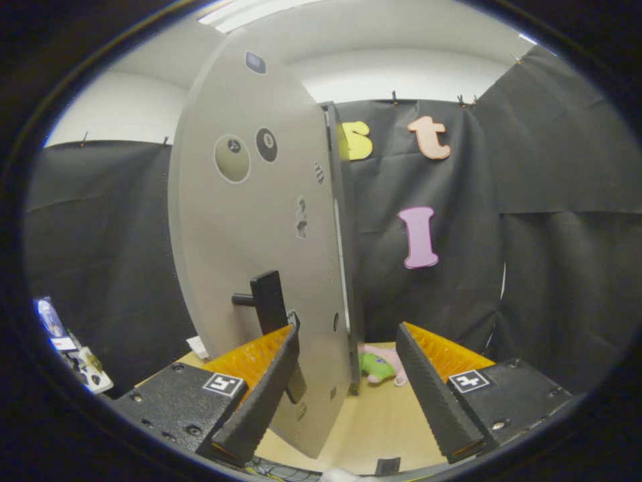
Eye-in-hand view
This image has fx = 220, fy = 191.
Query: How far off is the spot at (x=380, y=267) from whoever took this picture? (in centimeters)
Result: about 100.6 cm
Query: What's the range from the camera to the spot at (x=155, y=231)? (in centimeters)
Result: about 105.4 cm
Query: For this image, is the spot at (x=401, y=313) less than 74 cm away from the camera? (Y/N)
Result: N
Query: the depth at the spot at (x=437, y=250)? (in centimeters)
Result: about 91.7 cm
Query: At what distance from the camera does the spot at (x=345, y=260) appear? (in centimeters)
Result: about 47.5 cm
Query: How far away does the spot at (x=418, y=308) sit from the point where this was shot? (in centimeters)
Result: about 95.7 cm
